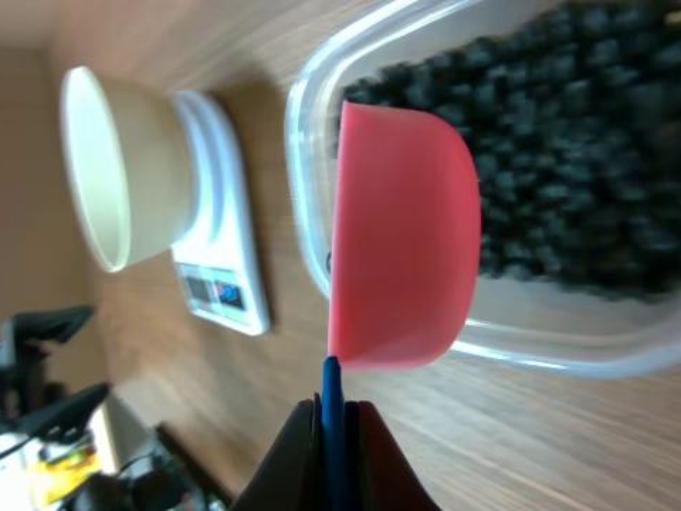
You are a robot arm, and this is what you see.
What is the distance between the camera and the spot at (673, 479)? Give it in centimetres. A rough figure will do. 18 cm
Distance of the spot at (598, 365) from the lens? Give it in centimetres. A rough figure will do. 13 cm
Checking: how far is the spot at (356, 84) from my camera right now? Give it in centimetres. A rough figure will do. 19 cm
